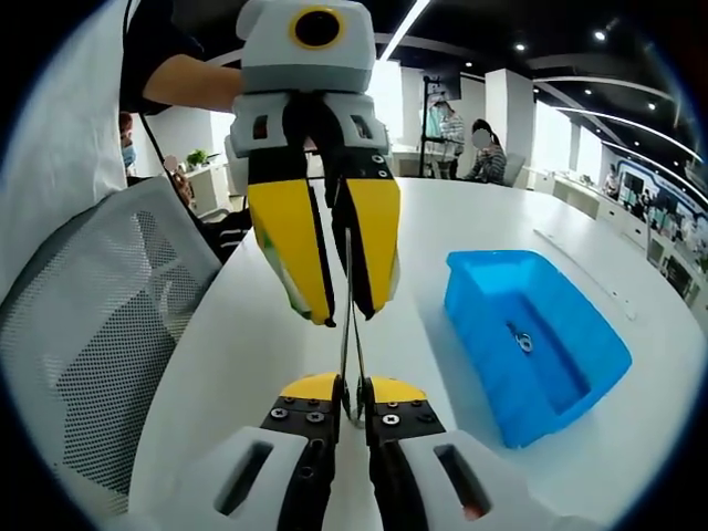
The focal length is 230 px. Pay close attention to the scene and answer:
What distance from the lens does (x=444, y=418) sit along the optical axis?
0.396ft

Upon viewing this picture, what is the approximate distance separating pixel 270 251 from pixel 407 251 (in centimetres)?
25.7

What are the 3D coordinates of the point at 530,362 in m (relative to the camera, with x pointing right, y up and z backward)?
(0.145, -0.076, -0.143)

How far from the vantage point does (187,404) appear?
0.388ft

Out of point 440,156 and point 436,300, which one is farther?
point 440,156

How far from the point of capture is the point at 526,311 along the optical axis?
0.636ft

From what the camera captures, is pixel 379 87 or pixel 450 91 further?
pixel 379 87

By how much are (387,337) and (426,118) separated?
199.1 centimetres

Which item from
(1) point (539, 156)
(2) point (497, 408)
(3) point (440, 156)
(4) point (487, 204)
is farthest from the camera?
(1) point (539, 156)

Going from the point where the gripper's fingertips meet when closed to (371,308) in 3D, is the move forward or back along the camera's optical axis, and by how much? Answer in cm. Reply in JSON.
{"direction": "back", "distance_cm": 5.5}

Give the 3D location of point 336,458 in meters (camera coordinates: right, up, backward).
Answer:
(-0.011, -0.108, -0.102)

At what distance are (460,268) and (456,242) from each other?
0.175 m

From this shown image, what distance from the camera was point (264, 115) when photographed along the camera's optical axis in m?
0.089

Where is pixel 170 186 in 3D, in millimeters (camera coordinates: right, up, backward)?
(-239, 109, -218)

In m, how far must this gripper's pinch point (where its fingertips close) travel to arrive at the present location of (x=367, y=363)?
0.039

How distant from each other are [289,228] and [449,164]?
251.6 centimetres

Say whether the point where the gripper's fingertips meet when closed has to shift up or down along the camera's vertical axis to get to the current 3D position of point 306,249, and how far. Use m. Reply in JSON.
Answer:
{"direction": "up", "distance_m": 0.068}

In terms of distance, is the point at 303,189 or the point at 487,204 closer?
the point at 303,189

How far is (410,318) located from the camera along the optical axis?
0.664ft

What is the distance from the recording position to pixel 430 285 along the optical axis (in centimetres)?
24.1

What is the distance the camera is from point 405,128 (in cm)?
363.6

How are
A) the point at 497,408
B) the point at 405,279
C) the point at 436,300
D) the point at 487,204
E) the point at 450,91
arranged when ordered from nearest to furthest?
the point at 497,408, the point at 436,300, the point at 405,279, the point at 487,204, the point at 450,91

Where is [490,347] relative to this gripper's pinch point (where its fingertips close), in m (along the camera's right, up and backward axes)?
(0.087, 0.009, -0.008)

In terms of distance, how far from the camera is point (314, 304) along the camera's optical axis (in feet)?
0.208

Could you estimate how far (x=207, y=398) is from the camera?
0.127 meters

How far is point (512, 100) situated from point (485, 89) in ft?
2.709

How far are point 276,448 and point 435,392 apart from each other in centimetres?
12.5
